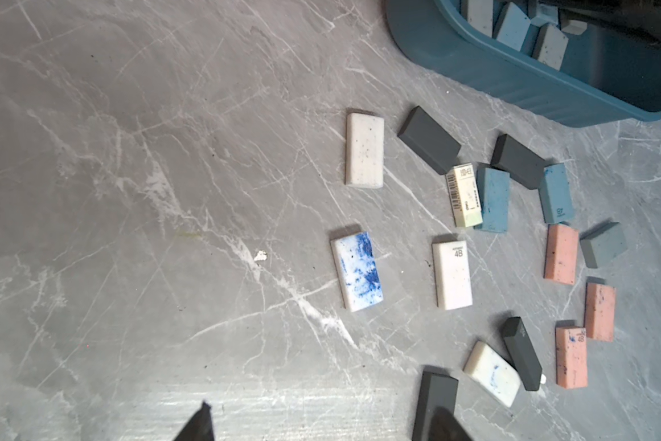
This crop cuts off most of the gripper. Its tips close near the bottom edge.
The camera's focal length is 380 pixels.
* **finger-to-pale eraser at (452, 255) gap:** 20.0 cm
* **fingertip-to-white eraser at (364, 125) lateral offset:** 2.6 cm to the right
* **TCP correction for the dark eraser at (425, 137):** 7.1 cm to the right, 1.1 cm up
* **fingertip plane to the dark eraser at (425, 137):** 20.2 cm
* **measured depth of the white eraser at (364, 125):** 25.3 cm
